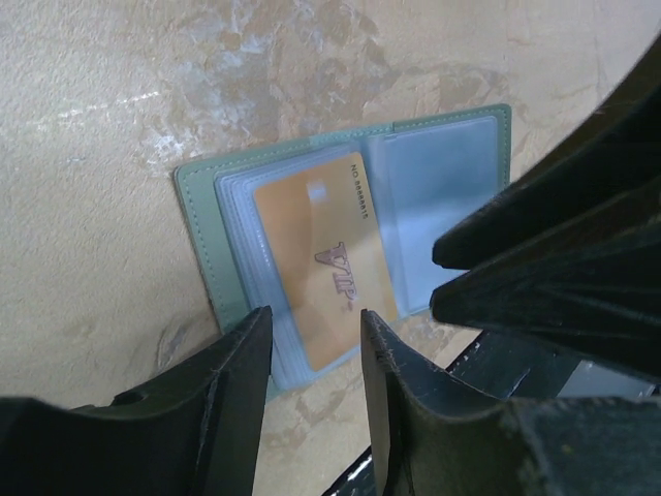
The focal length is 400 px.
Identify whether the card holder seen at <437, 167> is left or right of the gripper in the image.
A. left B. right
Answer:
B
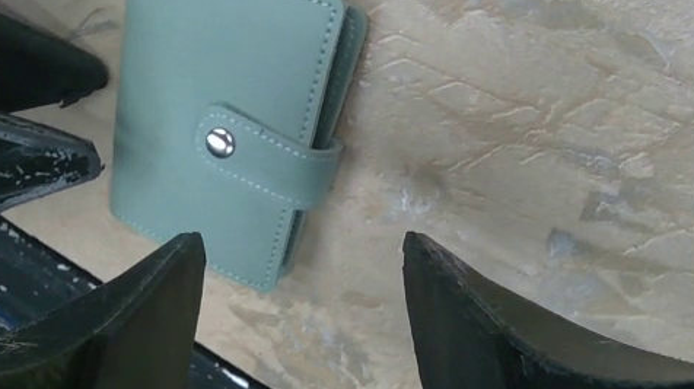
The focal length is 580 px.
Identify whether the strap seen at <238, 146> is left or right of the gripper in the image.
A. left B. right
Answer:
A
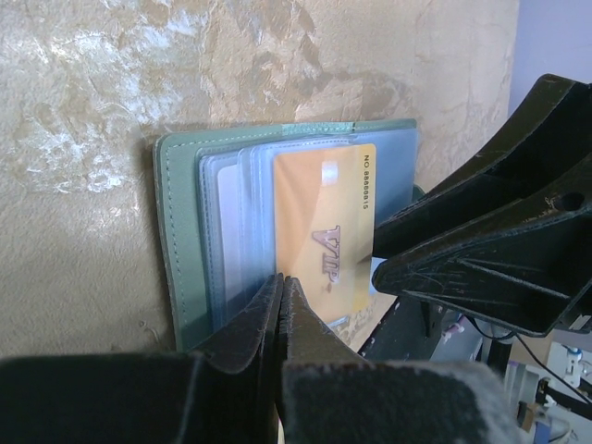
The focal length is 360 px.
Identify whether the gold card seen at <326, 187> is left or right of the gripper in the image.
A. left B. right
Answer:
B
